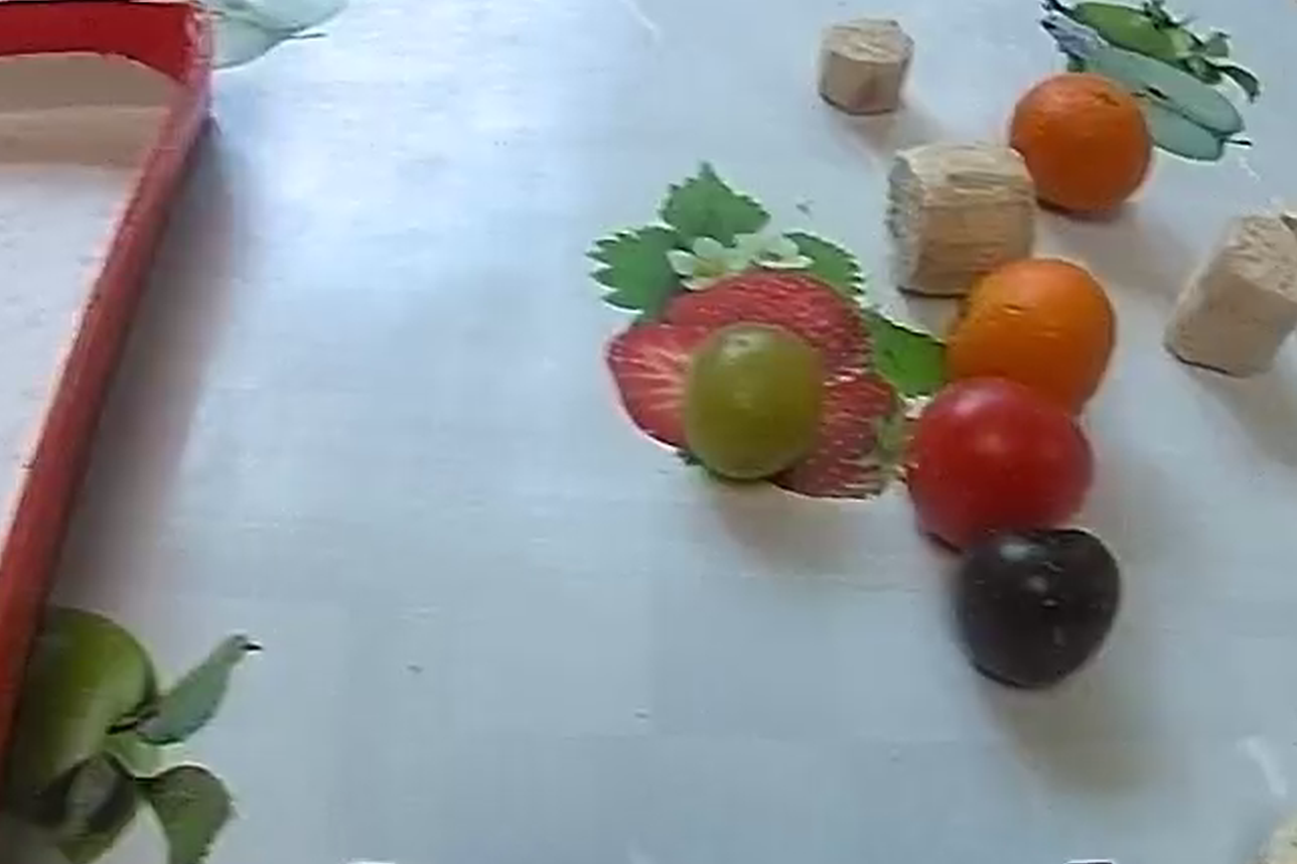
In a mirror-image copy of this picture, where would the green grape at <752, 401> be relative to the dark plum: right or left? right
Interpolating halfway from the green grape at <752, 401> toward the dark plum, is the new point to the right or left of where you started? right
A scanner reads this picture one horizontal line at a time, beginning with the bottom line. Which of the green grape at <752, 401> or the dark plum does it reach first? the dark plum
